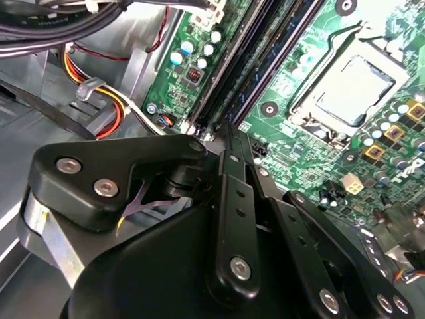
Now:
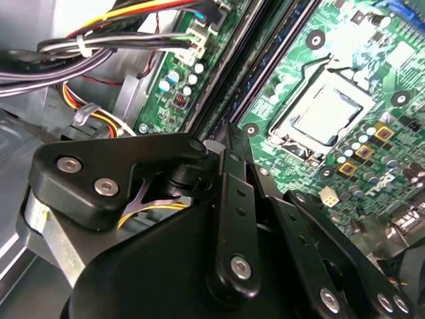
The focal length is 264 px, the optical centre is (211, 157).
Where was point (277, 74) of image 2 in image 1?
[301, 45]
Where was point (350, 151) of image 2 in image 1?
[379, 132]
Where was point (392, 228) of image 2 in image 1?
[419, 219]
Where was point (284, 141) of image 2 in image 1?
[306, 122]
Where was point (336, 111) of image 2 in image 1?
[365, 87]
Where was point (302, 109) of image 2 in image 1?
[327, 85]
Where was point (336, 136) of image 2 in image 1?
[364, 115]
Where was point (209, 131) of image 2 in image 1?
[224, 110]
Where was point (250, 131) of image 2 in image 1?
[268, 110]
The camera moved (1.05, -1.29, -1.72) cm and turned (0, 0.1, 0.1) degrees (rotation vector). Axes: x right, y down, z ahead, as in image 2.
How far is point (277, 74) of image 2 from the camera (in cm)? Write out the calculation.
Match in image 1: (301, 45)
Lens distortion: small
Without the rotation = (301, 45) rotated by (0, -0.1, -0.1) degrees = (300, 45)
Disparity in y = 45 - 74 = -29 px
Pixels from centre = 45 - 157 = -112 px
Depth = (focal length * move down - pixels from centre * move ahead) / disparity = (264 * (-1.29) - (-112) * (-1.72)) / (-29) = (-340.56 - 192.64) / (-29) = -533.2 / (-29) = 18.4 cm
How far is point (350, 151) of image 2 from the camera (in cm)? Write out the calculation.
Match in image 1: (379, 132)
Lens distortion: small
Without the rotation = (379, 132) rotated by (0, -0.1, -0.1) degrees = (378, 132)
Disparity in x = 378 - 350 = 28 px
Pixels from centre = 378 - 211 = 167 px
Depth = (focal length * move right - pixels from centre * move ahead) / disparity = (264 * 1.05 - 167 * (-1.72)) / 28 = (277.2 - (-287.24)) / 28 = 564.44 / 28 = 20.2 cm
